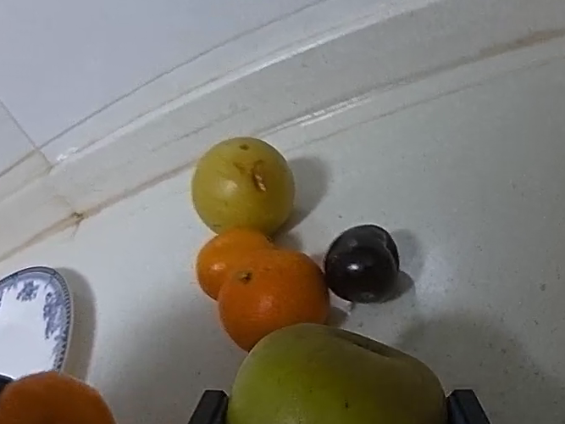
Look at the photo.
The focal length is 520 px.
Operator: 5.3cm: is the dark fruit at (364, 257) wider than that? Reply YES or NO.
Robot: NO.
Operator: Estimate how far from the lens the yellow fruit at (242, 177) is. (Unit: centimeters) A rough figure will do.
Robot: Close to 22cm.
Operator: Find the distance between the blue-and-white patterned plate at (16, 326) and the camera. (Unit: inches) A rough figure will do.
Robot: Around 11in.
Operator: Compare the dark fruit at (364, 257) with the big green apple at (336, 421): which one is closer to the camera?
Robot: Closer: the big green apple
